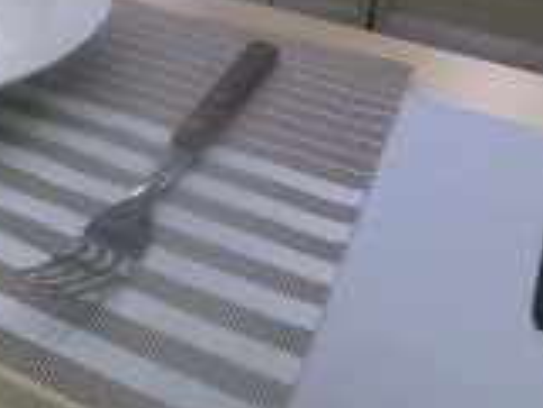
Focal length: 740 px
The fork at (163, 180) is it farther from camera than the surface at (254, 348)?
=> yes
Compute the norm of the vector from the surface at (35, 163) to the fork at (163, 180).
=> 5.1 centimeters
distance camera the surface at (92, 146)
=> 29.0 centimeters
